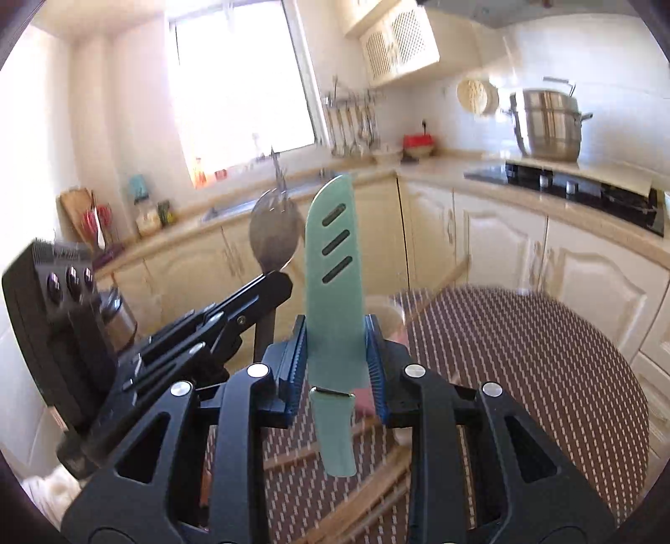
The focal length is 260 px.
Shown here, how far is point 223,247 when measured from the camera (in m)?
1.065

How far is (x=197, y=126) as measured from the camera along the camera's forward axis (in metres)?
1.365

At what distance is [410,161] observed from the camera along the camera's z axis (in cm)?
144.3

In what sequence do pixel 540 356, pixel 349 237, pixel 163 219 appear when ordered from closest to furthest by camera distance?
pixel 349 237, pixel 540 356, pixel 163 219

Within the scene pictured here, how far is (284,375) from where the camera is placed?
0.074 m

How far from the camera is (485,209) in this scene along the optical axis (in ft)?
2.410

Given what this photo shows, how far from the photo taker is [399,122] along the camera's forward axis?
1.671m

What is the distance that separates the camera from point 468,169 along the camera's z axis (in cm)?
96.6

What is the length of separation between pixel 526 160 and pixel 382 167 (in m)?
0.866

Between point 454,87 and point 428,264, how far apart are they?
1.103m

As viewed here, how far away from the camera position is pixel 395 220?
4.252 ft

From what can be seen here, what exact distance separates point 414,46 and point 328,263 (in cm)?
145.7

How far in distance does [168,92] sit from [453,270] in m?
1.922

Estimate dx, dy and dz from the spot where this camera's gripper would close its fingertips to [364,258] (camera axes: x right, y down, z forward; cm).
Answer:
(14.5, -3.2, 118.7)

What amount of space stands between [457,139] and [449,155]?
0.124 m

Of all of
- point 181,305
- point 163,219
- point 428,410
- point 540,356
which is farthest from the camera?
point 163,219

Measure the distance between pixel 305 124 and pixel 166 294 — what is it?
138.2 cm

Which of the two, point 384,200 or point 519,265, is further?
point 384,200

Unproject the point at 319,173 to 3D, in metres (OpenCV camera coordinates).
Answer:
(-0.108, -0.542, 1.599)

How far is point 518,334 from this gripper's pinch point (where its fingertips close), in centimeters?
31.7

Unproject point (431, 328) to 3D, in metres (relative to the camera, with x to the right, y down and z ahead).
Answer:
(0.142, 0.106, 0.360)

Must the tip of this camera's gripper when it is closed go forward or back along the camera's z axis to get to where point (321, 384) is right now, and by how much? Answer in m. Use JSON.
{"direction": "back", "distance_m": 0.025}

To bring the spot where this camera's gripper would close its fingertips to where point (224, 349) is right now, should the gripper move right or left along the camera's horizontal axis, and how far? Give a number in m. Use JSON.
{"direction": "left", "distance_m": 0.048}

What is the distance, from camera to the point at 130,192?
3.843 ft

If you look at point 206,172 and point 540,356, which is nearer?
point 540,356

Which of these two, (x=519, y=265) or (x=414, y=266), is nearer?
(x=519, y=265)

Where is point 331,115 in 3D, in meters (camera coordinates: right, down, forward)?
(-0.034, -0.947, 1.533)
